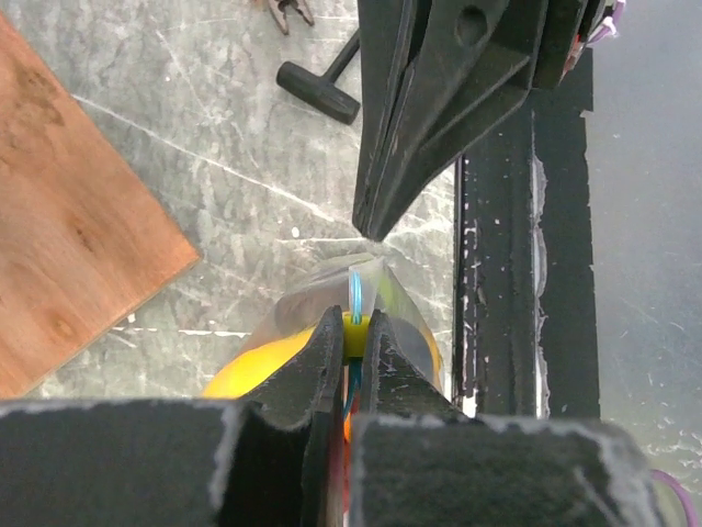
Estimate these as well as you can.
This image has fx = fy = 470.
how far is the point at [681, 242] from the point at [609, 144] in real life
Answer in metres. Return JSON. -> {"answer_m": 0.111}
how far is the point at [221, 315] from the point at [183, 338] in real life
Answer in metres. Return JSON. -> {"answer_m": 0.033}
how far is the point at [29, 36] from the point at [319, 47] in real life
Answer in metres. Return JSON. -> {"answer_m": 0.240}
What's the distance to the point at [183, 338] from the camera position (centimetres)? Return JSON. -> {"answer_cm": 37.5}
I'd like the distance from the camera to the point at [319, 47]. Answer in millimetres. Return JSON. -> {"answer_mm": 423}
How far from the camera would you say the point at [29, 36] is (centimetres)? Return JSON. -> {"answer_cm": 41.0}
